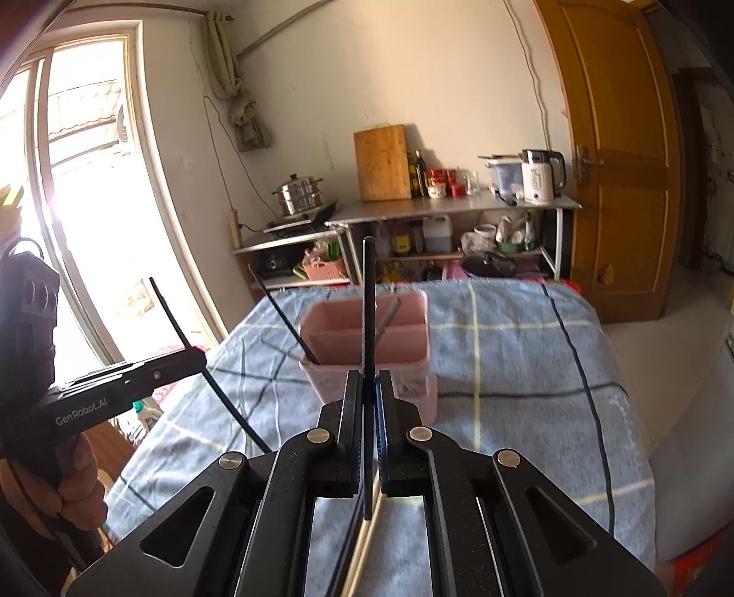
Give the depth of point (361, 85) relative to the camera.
127.4 centimetres
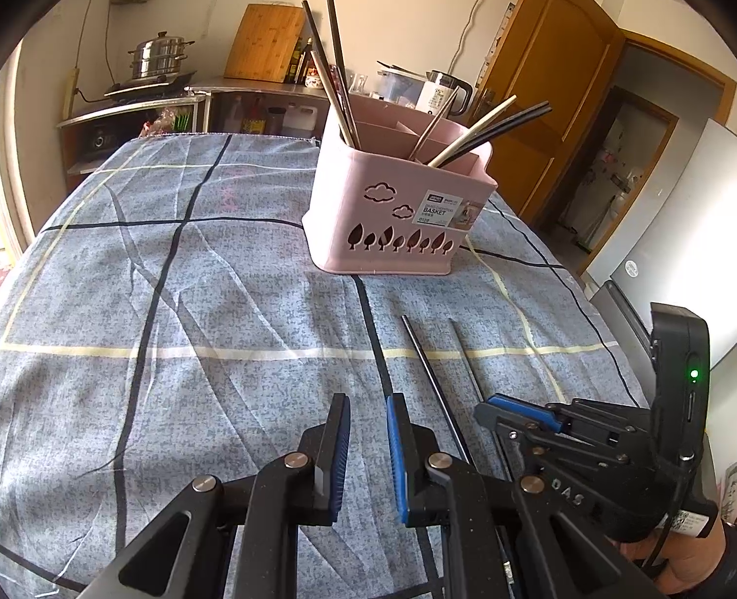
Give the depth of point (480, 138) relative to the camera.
19.8 centimetres
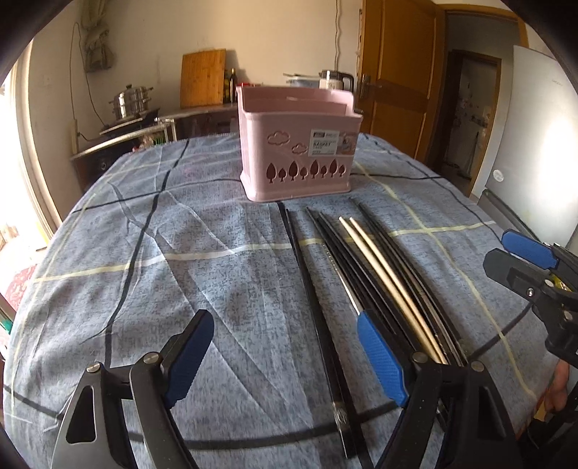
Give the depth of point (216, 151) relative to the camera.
41.5 centimetres
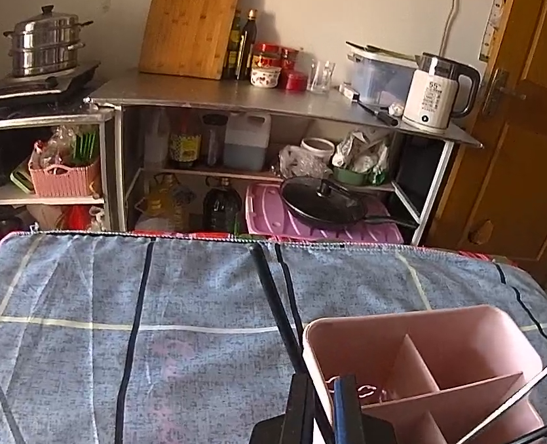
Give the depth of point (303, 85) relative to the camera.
139.5 centimetres
